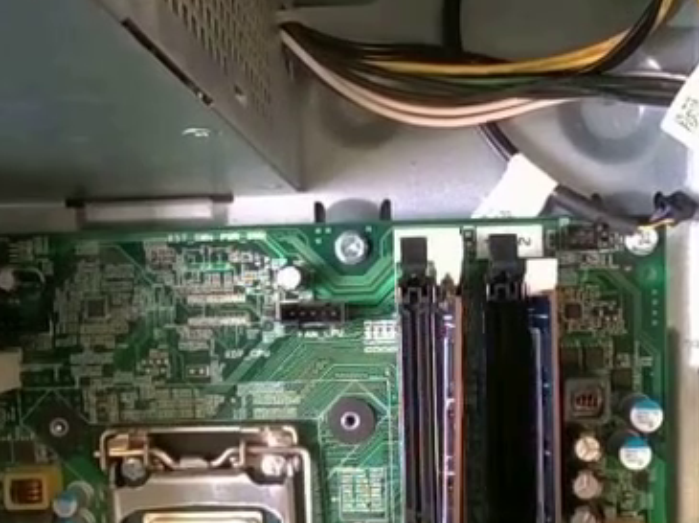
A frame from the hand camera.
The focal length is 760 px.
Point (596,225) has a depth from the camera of 184 mm.
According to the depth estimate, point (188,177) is 170 mm from the camera.
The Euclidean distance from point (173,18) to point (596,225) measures 123 mm.
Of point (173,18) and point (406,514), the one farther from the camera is point (406,514).
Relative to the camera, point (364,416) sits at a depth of 187 mm.
